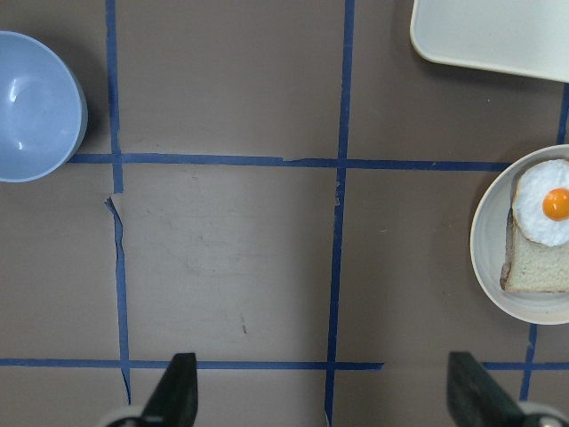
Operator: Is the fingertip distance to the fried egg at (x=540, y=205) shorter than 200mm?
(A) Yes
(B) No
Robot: (B)
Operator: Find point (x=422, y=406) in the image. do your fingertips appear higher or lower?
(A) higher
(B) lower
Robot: (A)
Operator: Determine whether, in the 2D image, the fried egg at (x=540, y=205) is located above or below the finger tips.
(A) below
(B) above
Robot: (B)
